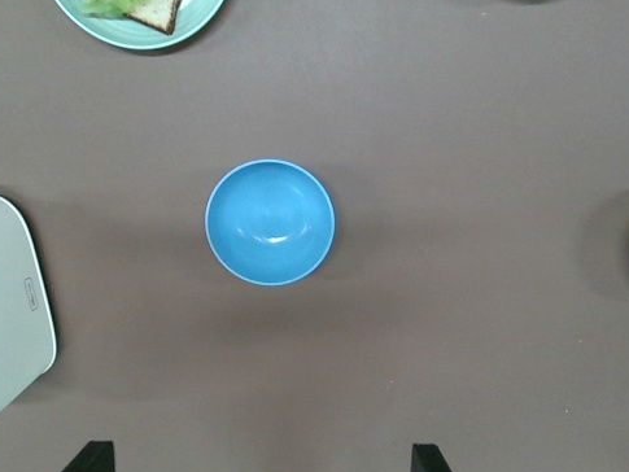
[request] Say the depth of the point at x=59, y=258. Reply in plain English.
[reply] The point at x=59, y=258 sits about 58.0 cm away.
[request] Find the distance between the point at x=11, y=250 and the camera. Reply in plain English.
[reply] The depth is 52.4 cm.
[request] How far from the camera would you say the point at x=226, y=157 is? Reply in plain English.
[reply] Estimated at 55.2 cm.
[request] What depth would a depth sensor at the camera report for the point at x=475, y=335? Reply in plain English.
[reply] Around 60.5 cm.
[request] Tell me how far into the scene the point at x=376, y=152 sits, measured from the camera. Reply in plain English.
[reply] Somewhere near 55.2 cm.
